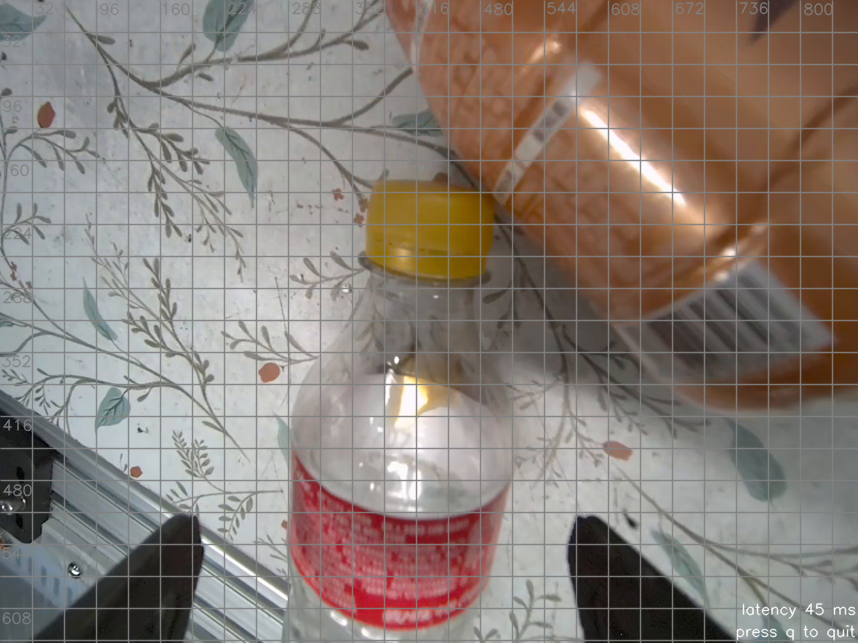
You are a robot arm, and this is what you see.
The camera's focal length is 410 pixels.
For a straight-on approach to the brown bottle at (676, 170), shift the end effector 0.041 meters to the right and 0.078 meters up.
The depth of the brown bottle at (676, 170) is 0.056 meters.
